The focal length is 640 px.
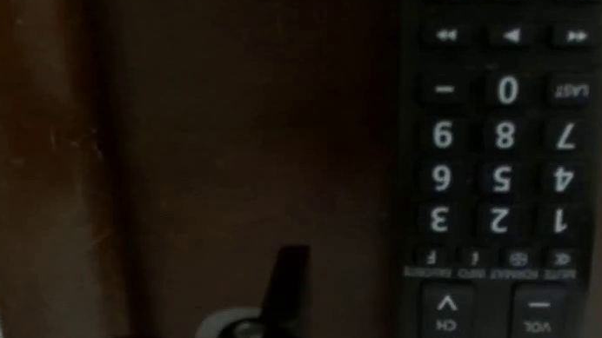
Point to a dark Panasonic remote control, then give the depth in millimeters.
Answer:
[503,155], 151 millimeters

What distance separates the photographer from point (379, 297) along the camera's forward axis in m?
0.212

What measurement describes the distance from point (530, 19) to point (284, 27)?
0.074 meters

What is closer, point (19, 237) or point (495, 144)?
point (495, 144)

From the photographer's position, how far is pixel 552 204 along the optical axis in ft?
0.496

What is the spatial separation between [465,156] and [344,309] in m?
0.084

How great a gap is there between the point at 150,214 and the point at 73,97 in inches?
1.77

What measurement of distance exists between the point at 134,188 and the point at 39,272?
37 millimetres

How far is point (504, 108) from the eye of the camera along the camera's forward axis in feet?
0.487

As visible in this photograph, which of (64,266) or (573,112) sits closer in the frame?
(573,112)

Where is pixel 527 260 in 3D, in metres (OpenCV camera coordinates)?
(0.057, 0.023, 0.155)

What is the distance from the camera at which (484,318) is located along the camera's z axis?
161 mm

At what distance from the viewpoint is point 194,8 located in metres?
0.192

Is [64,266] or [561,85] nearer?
[561,85]

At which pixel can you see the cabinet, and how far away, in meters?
(250,96), 0.197 meters

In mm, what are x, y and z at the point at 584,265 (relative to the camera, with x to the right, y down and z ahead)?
(71, 24, 155)

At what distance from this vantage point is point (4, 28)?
17.3cm

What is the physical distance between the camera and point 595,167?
5.86 inches

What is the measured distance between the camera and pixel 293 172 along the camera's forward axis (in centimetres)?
20.3
